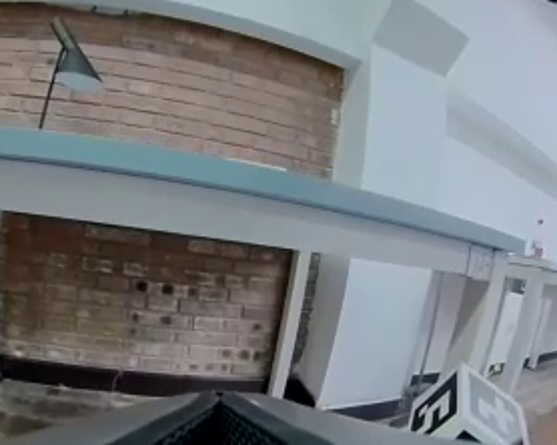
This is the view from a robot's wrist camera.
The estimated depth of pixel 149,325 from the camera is 37.7 inches.
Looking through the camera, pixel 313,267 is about 47.1 inches away.
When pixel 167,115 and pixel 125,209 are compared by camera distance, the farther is pixel 167,115.
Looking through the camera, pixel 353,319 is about 41.5 inches away.
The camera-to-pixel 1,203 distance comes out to 8.1 inches.
